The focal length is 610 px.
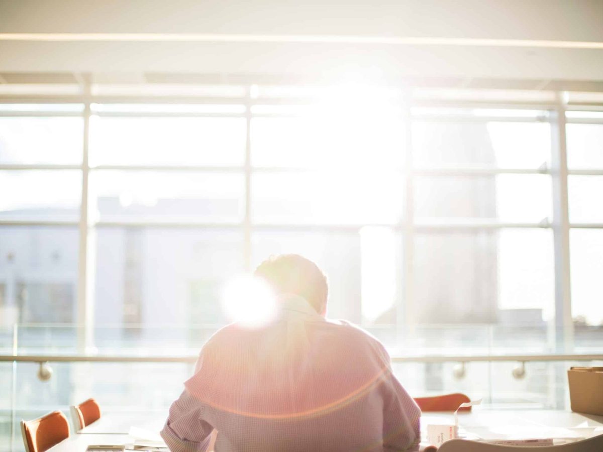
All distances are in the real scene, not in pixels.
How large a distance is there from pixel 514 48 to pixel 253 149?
290 centimetres

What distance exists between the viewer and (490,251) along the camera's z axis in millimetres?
6879

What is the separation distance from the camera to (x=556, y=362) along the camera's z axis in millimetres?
4859

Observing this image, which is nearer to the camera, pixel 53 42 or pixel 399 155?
pixel 53 42

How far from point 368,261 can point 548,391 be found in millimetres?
2578

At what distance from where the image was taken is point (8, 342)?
15.8 ft

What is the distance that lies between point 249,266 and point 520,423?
13.6ft

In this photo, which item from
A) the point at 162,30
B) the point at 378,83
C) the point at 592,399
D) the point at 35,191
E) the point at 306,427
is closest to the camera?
the point at 306,427

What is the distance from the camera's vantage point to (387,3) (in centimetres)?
411

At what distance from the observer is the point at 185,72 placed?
575 cm

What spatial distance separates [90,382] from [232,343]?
12.0ft

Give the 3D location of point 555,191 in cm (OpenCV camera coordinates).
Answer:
(282, -39, 681)

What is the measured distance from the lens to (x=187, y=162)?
6.69m

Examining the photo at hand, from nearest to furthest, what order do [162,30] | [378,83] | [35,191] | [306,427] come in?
[306,427] → [162,30] → [378,83] → [35,191]

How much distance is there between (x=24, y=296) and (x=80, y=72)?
2.56 meters

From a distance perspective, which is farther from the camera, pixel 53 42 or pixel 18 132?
pixel 18 132

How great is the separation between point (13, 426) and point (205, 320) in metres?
2.45

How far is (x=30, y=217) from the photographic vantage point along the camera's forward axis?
6613 millimetres

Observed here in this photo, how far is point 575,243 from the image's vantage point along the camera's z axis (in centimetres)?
682

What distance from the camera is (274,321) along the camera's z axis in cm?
173

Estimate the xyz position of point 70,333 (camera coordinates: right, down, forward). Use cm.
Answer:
(-194, 90, 515)

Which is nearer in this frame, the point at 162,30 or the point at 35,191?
the point at 162,30

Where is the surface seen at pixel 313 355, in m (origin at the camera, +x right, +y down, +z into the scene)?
(0.03, 0.35, 1.66)
